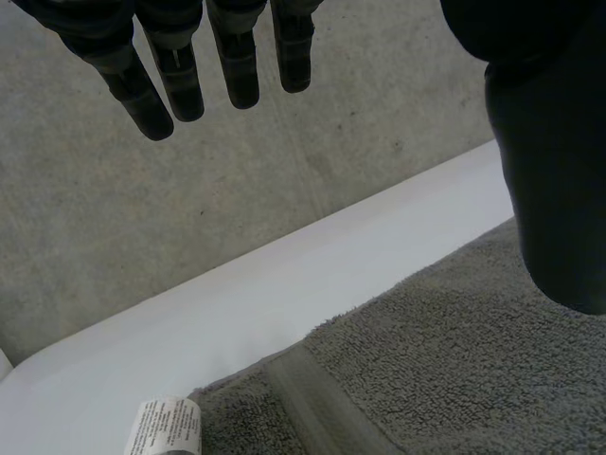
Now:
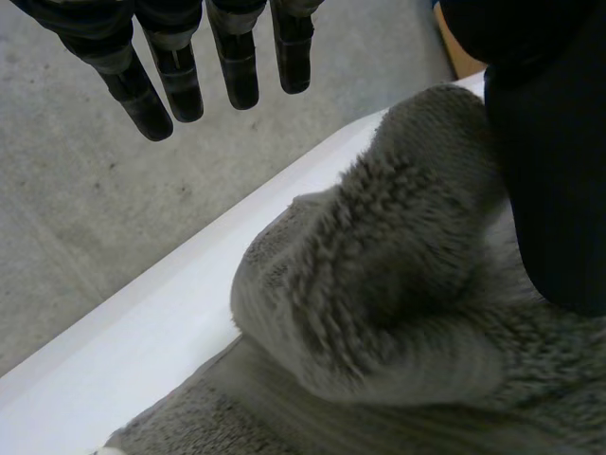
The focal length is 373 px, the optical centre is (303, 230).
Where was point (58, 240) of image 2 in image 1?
[306, 162]
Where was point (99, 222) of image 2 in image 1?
[335, 155]
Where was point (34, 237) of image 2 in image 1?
[293, 156]
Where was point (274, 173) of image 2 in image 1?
[469, 148]
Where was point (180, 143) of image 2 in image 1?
[402, 106]
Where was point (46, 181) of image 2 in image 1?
[309, 116]
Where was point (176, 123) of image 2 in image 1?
[404, 88]
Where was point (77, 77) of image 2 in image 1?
[345, 39]
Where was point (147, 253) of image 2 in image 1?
[359, 189]
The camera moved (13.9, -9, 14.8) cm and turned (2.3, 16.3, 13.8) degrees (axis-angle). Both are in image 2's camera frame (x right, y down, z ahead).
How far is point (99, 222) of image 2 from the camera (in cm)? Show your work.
Same point in image 1: (335, 155)
Lens distortion: small
With the camera's turn undone = (335, 155) rotated by (-2.3, -16.3, -13.8) degrees = (211, 176)
Parallax in x = 211 − 99 = 112 px
Pixels from centre = 211 − 303 = -92 px
Depth = (focal length × move right − pixels from centre × move ahead) / parallax = (373 × 13.9 − (-92) × 14.8) / 112 = (5184.7 − (-1361.6)) / 112 = 6546.3 / 112 = 58.4 cm
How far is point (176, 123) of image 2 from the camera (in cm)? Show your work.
Same point in image 1: (404, 88)
Lens distortion: small
With the camera's turn undone = (404, 88) rotated by (-2.3, -16.3, -13.8) degrees = (263, 101)
Parallax in x = 263 − 176 = 87 px
Pixels from centre = 263 − 303 = -40 px
Depth = (focal length × move right − pixels from centre × move ahead) / parallax = (373 × 13.9 − (-40) × 14.8) / 87 = (5184.7 − (-592)) / 87 = 5776.7 / 87 = 66.4 cm
